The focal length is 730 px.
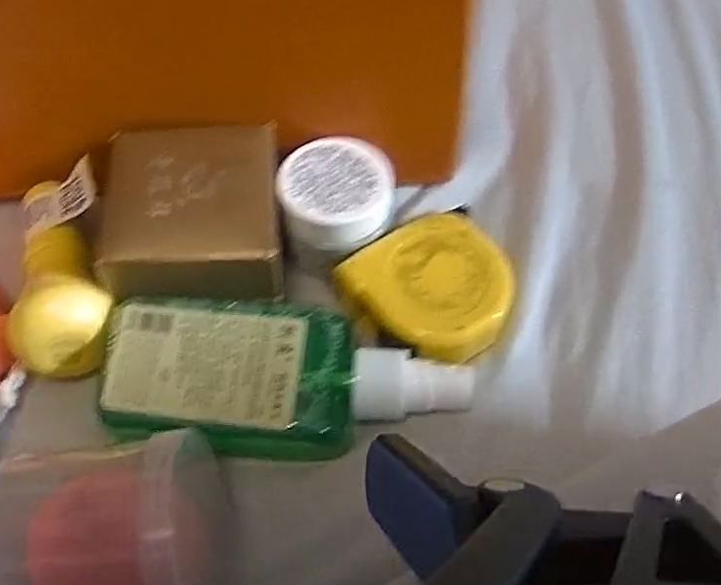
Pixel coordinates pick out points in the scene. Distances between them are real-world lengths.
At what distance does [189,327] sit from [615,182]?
0.18 metres

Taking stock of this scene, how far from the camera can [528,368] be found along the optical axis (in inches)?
9.55

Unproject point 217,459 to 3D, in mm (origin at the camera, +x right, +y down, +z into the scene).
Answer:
(-43, 52, 221)

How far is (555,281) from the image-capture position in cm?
26.1

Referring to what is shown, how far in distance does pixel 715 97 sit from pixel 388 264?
7.71 inches

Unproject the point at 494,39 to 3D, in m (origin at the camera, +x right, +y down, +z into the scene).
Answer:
(0.067, -0.117, 0.330)

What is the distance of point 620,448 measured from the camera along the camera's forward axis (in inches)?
8.97

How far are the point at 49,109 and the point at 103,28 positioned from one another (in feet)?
0.15

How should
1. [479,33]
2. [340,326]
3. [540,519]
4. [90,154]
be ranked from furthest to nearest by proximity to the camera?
[479,33]
[90,154]
[340,326]
[540,519]

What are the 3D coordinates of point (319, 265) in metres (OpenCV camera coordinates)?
(-0.014, -0.009, 0.253)

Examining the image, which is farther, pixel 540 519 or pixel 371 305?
pixel 371 305

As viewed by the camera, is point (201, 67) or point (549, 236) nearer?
point (201, 67)

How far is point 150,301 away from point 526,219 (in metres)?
0.14

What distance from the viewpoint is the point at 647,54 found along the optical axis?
32.8 centimetres

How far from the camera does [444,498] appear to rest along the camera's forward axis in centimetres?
10.7

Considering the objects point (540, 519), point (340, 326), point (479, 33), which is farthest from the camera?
point (479, 33)

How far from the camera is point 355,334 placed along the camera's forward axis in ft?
0.76

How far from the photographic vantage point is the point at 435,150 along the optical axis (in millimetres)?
266

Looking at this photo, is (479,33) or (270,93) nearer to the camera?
(270,93)

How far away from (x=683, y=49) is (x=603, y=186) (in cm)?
11.4

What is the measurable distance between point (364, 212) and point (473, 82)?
11.1cm

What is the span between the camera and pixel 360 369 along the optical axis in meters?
0.22

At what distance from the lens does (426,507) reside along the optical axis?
111mm
